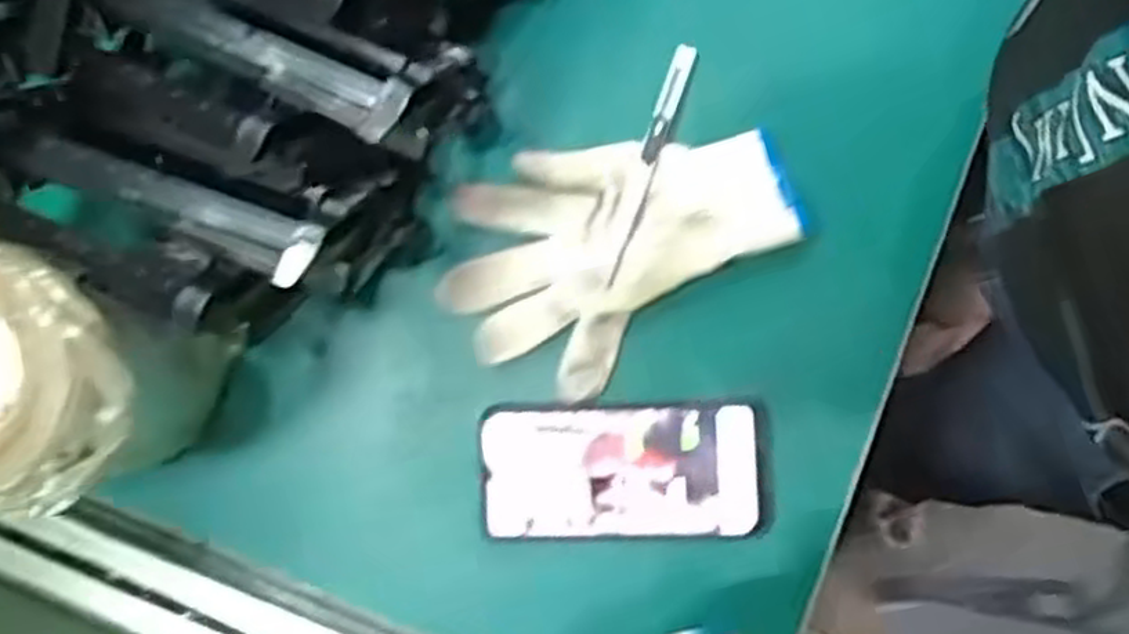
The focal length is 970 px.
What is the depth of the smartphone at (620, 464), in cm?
55.8
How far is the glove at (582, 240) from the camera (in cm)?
56.5
